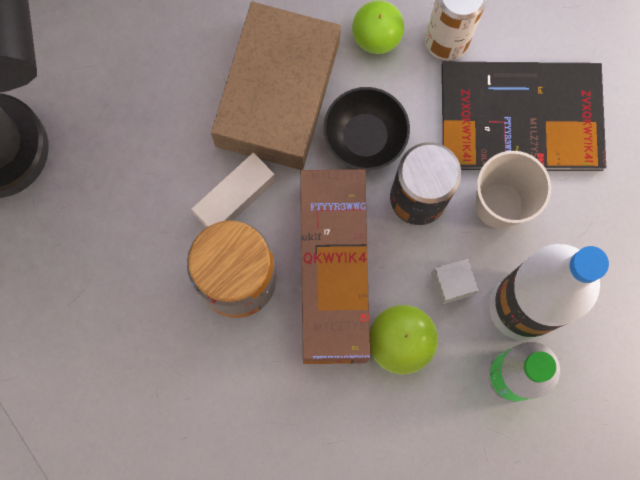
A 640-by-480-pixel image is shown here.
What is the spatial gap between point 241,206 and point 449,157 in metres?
0.24

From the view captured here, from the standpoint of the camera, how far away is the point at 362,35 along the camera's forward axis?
1233 millimetres

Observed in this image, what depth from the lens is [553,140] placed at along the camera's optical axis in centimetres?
124.4

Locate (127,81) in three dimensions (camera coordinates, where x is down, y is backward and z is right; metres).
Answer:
(-0.186, -1.265, -0.226)

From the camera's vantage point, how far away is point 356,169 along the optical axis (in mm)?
1176

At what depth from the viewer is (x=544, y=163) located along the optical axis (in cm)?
123.9

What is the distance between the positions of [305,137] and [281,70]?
82mm

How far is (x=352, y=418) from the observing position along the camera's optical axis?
47.07 inches

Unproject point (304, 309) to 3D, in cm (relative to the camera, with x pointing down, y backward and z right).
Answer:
(7.4, -114.6, -1.6)

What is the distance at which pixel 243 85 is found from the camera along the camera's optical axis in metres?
1.20

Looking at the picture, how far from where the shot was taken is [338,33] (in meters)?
1.22

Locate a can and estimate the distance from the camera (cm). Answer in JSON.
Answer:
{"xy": [452, 27], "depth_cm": 117.1}

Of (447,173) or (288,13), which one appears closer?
(447,173)

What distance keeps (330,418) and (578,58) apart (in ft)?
1.69

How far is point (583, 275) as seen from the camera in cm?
92.3

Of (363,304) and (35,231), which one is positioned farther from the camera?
(35,231)

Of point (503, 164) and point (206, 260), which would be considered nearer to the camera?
point (206, 260)

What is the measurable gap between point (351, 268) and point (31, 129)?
1.301 ft
